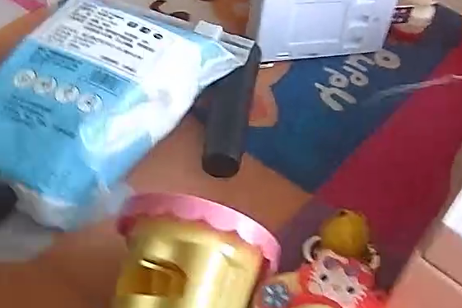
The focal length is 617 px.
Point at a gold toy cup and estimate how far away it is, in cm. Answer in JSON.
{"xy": [189, 278], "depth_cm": 18.3}
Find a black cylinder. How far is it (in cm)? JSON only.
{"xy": [231, 121], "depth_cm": 26.7}
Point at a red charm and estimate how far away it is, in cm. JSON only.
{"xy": [325, 298], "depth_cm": 20.0}
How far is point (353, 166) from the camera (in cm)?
27.4
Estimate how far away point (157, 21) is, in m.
0.259
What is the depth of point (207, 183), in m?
0.264
